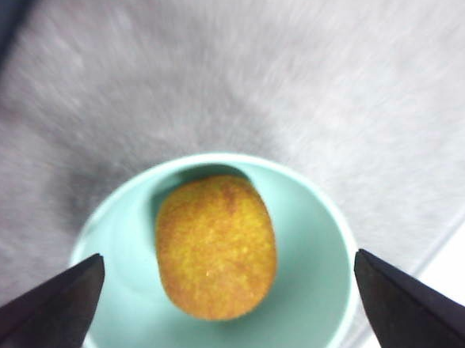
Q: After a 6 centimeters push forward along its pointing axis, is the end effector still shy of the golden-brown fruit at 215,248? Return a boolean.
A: False
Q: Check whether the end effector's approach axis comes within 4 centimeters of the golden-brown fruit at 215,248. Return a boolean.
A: True
